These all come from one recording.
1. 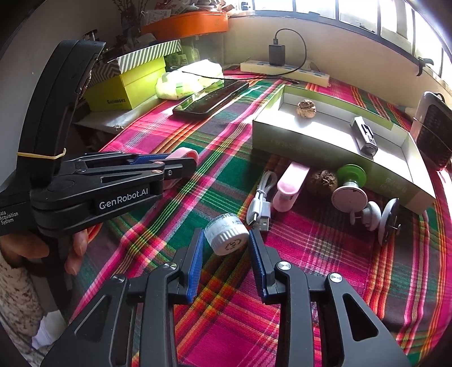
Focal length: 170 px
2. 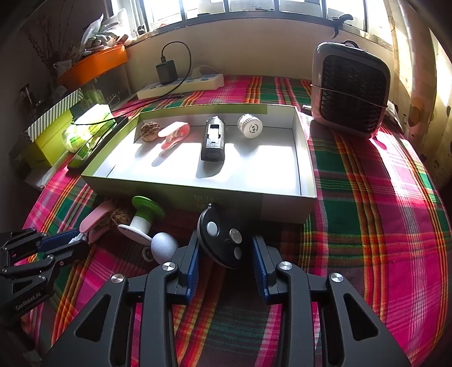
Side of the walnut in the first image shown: right.
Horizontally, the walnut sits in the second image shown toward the left.
